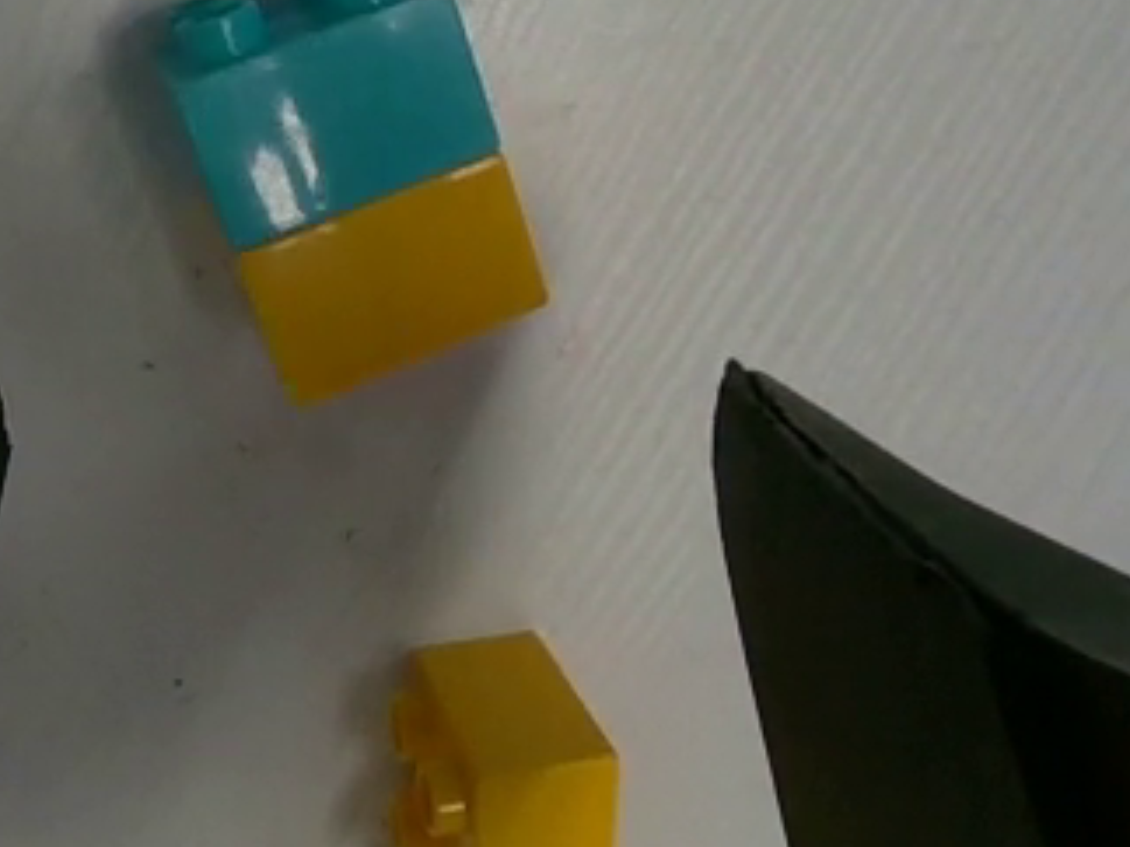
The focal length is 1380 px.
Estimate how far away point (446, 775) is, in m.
0.179
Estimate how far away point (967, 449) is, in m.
0.218
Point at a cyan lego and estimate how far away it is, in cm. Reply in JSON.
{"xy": [327, 99], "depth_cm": 14.4}
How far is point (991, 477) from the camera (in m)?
0.220
